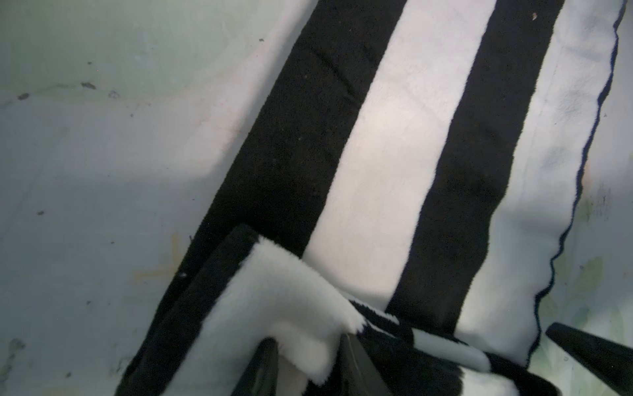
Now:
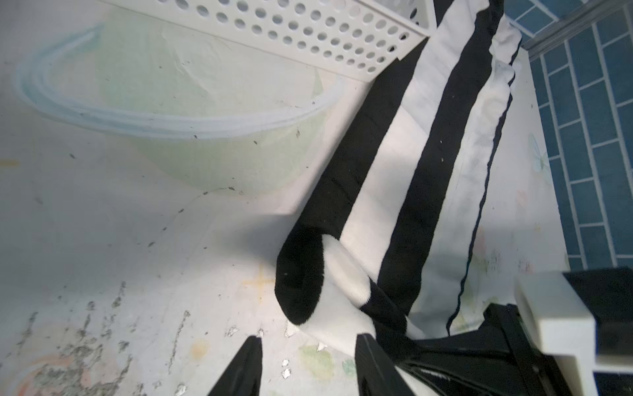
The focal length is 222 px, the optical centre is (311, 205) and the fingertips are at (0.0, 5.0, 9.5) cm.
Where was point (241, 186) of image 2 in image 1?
[112, 81]
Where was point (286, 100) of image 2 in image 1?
out of view
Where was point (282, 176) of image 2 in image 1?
[207, 57]
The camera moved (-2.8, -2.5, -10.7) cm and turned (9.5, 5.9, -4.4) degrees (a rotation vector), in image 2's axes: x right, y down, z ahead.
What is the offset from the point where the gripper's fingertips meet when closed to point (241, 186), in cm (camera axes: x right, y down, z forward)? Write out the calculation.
In image 1: (112, 81)
Lens distortion: small
Without the rotation = (112, 81) rotated by (-9.5, -5.9, 4.4) degrees = (96, 101)
Parallax in x = 96 - 241 = -145 px
Pixels from centre = 96 - 311 = -215 px
Depth = (focal length · move right - pixels from centre · move ahead) / parallax = (222 · (-2.8) - (-215) · (-10.7)) / (-145) = (-621.6 - 2300.5) / (-145) = -2922.1 / (-145) = 20.2 cm
Right of the camera = (x - centre x) · depth / focal length = (241 - 311) · 20.2 / 222 = -6.4 cm
Down from the camera = (y - centre y) · depth / focal length = (186 - 205) · 20.2 / 222 = -1.7 cm
From the fingertips = (right, down, depth) - fingertips = (-6.4, -1.7, 20.2) - (0.0, 5.0, 9.5) = (-6.4, -6.7, 10.7) cm
If I closed now, would that point be between the fingertips? no
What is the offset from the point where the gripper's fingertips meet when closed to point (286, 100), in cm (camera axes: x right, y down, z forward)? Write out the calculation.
In image 1: out of view, so can't triangulate
Depth ≈ 22.8 cm
Right of the camera ≈ -2.6 cm
Down from the camera ≈ -10.1 cm
From the fingertips = (right, down, depth) - fingertips = (-2.6, -10.1, 22.8) - (0.0, 5.0, 9.5) = (-2.6, -15.1, 13.3) cm
If I closed now, would that point be between the fingertips? no
